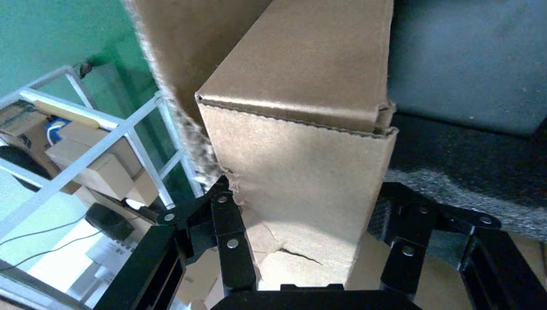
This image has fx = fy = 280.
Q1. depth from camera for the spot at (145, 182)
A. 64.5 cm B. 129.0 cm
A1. B.

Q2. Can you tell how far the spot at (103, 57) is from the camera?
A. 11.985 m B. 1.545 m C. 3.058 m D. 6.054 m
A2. B.

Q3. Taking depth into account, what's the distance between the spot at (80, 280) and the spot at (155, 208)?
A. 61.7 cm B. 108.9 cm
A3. B.

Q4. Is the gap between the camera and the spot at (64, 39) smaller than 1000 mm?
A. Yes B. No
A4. B.

